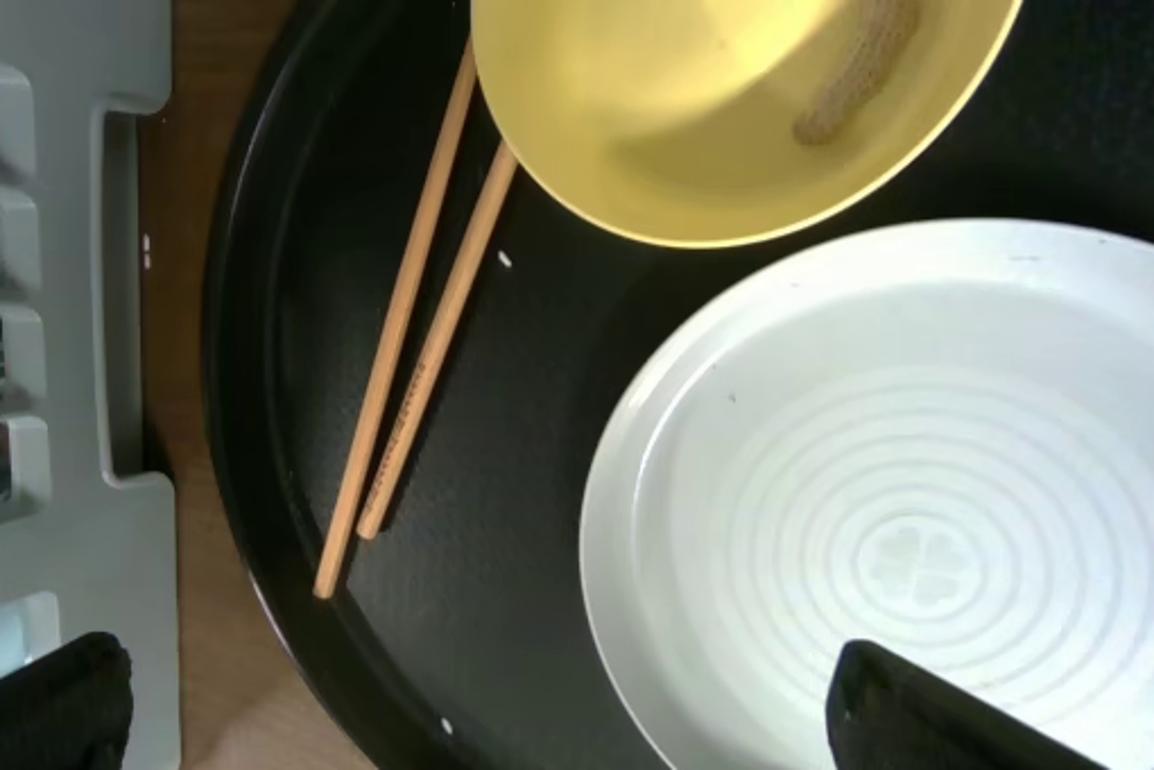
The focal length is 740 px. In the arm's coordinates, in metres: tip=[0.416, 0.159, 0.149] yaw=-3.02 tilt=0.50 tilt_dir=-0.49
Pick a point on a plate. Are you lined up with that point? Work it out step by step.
Plate: at (897, 474)
Where the gripper would land: (671, 456)
Error right in the picture: about 0.063 m
Error up in the picture: about 0.000 m
Picture right, in the arm's axes = (cos(yaw), sin(yaw)) = (cos(-3.02), sin(-3.02)) = (-0.993, -0.121)
Picture up, in the arm's axes = (-sin(yaw), cos(yaw)) = (0.121, -0.993)
Move = error right * picture right + error up * picture up = 0.063 * (-0.993, -0.121) + 0.000 * (0.121, -0.993) = (-0.063, -0.008) m
Target = tip + move = (0.416, 0.159) + (-0.063, -0.008) = (0.353, 0.151) m
Length of the move = sqrt((-0.063)^2 + (-0.008)^2) = 0.064 m
Lined up (within 0.02 m)? 0.064 >= 0.02, so no
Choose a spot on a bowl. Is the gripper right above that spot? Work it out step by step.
Bowl: at (650, 91)
Where the gripper would land: (671, 456)
Error right in the picture: about -0.010 m
Error up in the picture: about 0.109 m
Picture right, in the arm's axes = (cos(yaw), sin(yaw)) = (cos(-3.02), sin(-3.02)) = (-0.993, -0.121)
Picture up, in the arm's axes = (-sin(yaw), cos(yaw)) = (0.121, -0.993)
Move = error right * picture right + error up * picture up = -0.010 * (-0.993, -0.121) + 0.109 * (0.121, -0.993) = (0.023, -0.107) m
Target = tip + move = (0.416, 0.159) + (0.023, -0.107) = (0.439, 0.052) m
Length of the move = sqrt(0.023^2 + (-0.107)^2) = 0.109 m
Lined up (within 0.02 m)? 0.109 >= 0.02, so no
